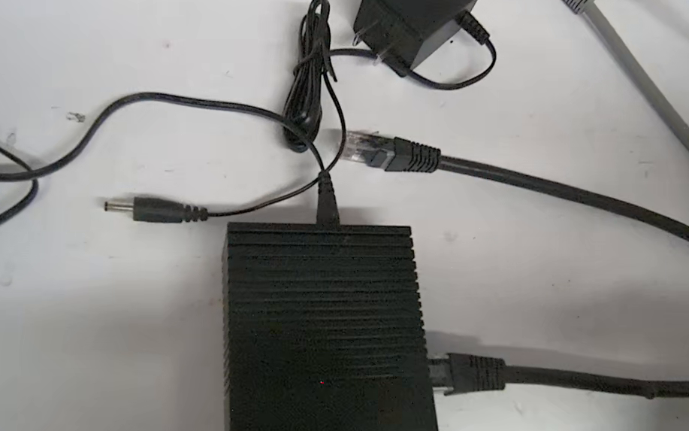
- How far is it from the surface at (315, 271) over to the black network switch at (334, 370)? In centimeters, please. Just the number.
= 3.1
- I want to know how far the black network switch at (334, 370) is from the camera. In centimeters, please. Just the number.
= 15.5
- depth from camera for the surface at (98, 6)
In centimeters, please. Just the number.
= 22.3
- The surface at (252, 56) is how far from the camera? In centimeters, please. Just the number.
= 23.3
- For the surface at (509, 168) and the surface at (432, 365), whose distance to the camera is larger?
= surface at (509, 168)
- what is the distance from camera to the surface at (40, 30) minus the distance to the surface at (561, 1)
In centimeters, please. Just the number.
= -9.9
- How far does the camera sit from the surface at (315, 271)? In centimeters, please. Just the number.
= 16.8
